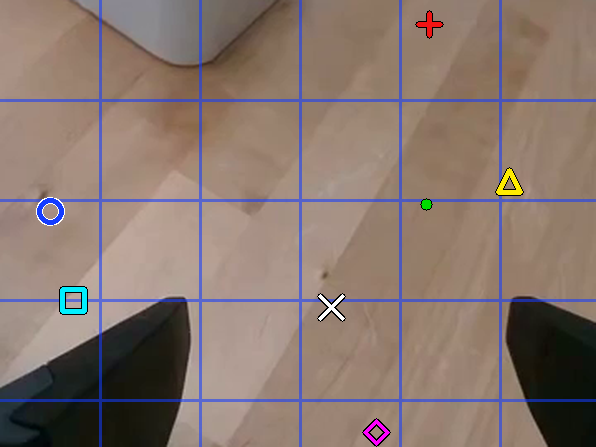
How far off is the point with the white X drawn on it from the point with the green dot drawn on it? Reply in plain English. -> The direct distance between the point with the green dot drawn on it and the point with the white X drawn on it works out to 83 millimetres.
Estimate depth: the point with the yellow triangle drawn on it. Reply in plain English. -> The camera's distance to the point with the yellow triangle drawn on it comes out to 315 millimetres.
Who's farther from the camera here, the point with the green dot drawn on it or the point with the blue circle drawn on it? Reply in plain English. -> Between the point with the blue circle drawn on it and the point with the green dot drawn on it, the one that lies farther from the camera is the point with the green dot drawn on it.
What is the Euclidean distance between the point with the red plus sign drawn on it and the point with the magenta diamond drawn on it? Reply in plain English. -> The point with the red plus sign drawn on it and the point with the magenta diamond drawn on it sit about 262 millimetres from each other.
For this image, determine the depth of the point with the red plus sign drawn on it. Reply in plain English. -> Looking through the camera, the point with the red plus sign drawn on it is about 358 millimetres away.
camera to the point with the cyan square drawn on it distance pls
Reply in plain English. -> The camera's distance to the point with the cyan square drawn on it comes out to 230 millimetres.
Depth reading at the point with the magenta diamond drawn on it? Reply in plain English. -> The point with the magenta diamond drawn on it lies at roughly 235 millimetres from the camera.
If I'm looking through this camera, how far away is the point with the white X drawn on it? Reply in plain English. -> The camera sees the point with the white X drawn on it at a depth of 256 millimetres.
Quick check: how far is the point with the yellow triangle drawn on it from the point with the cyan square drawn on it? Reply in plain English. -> Straight-line distance, the point with the yellow triangle drawn on it to the point with the cyan square drawn on it: 243 millimetres.
